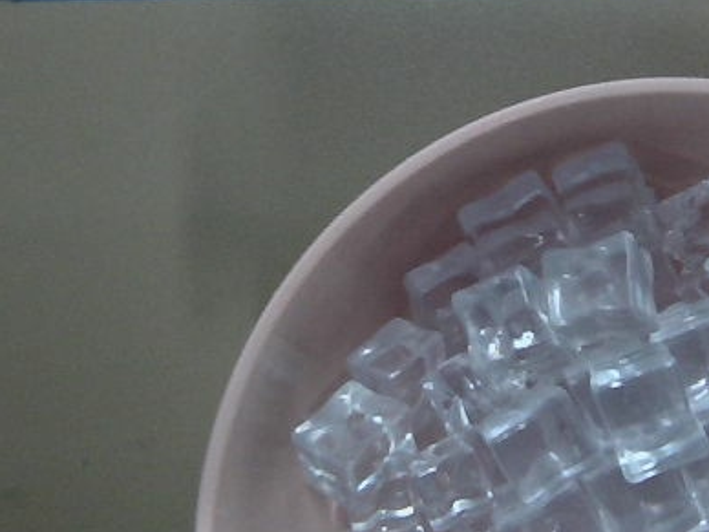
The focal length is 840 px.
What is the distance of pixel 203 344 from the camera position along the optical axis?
0.954ft

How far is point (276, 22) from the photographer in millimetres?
288

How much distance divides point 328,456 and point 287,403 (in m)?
0.024

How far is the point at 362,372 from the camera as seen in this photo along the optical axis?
0.238 meters

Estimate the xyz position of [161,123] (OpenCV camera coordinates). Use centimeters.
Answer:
(-6.5, -4.9, 29.3)

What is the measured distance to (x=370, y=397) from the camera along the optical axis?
23.6 cm

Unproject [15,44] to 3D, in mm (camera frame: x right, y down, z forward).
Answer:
(-117, -77, 300)

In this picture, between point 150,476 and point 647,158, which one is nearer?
point 647,158

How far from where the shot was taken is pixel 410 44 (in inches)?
11.10

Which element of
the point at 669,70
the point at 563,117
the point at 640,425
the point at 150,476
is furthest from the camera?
the point at 150,476

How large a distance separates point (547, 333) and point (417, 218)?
44 millimetres

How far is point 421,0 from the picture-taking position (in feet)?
0.924

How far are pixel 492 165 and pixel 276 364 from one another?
0.070m

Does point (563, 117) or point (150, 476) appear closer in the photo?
point (563, 117)

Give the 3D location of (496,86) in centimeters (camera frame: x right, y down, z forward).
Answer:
(4.7, -6.0, 27.8)

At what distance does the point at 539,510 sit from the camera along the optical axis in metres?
0.219

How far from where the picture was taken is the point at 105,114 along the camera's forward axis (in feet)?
0.971

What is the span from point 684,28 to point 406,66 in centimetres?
9.4

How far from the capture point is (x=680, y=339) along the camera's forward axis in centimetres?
20.7

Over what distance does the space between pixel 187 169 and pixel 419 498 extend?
5.30 inches

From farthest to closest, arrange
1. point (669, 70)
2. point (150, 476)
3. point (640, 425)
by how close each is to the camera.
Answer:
point (150, 476) > point (669, 70) > point (640, 425)

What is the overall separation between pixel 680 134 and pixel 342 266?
0.088 meters

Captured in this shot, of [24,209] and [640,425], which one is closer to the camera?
[640,425]
